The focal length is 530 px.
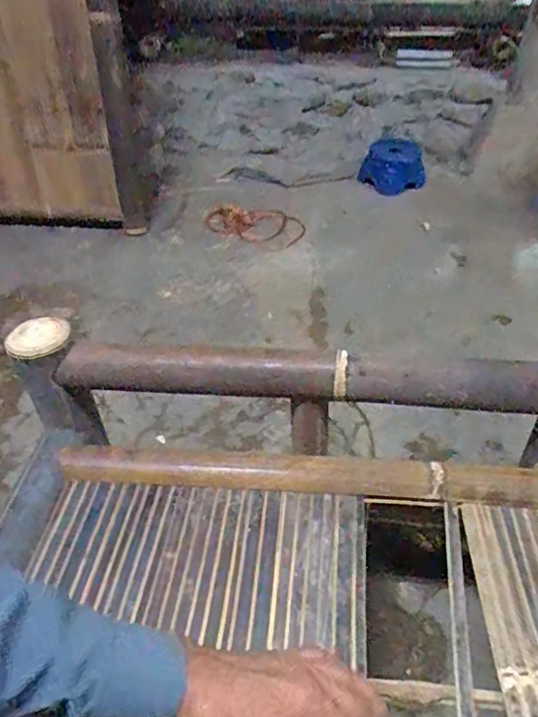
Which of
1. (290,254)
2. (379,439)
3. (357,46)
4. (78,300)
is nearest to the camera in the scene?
(379,439)

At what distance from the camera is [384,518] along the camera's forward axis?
93.9 centimetres

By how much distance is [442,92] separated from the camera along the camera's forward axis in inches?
70.77

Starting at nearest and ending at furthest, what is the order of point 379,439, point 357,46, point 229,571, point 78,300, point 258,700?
point 258,700 < point 229,571 < point 379,439 < point 78,300 < point 357,46

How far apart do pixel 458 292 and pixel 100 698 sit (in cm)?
134.9

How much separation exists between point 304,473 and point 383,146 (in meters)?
1.46

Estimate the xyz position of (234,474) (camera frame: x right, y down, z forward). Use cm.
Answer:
(-4.2, 14.1, 64.4)

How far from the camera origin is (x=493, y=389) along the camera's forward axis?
0.58m

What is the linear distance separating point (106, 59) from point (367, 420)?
42.25 inches

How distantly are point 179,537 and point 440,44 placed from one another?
1866 mm

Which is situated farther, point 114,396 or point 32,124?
point 32,124

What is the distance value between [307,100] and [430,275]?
80.0cm

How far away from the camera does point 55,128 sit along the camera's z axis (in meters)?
1.43

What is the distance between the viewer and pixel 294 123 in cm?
186.9

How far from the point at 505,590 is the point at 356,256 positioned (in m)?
1.15

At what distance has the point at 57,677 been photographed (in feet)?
1.13

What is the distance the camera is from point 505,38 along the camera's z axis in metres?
1.75

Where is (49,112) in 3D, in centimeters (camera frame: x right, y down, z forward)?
(-56.6, -63.4, 137.9)

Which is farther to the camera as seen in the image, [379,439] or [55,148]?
[55,148]

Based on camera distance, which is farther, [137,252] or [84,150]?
[137,252]

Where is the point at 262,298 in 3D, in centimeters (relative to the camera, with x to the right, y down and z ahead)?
(-1.7, -16.2, 143.2)

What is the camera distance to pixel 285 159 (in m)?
1.91

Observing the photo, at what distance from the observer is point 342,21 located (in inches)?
72.67
